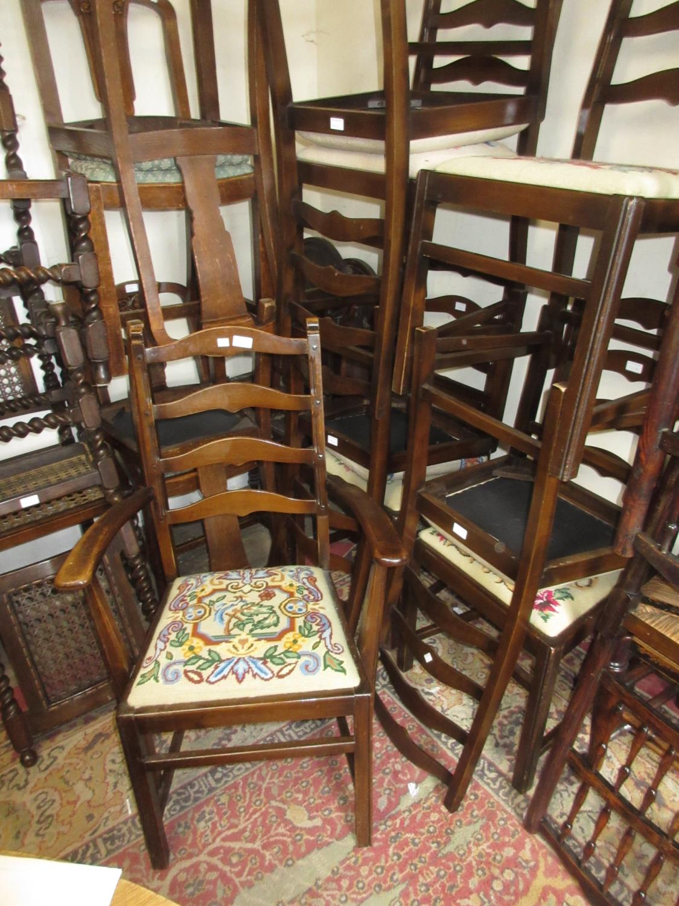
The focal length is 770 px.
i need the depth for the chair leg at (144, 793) about 1809 mm
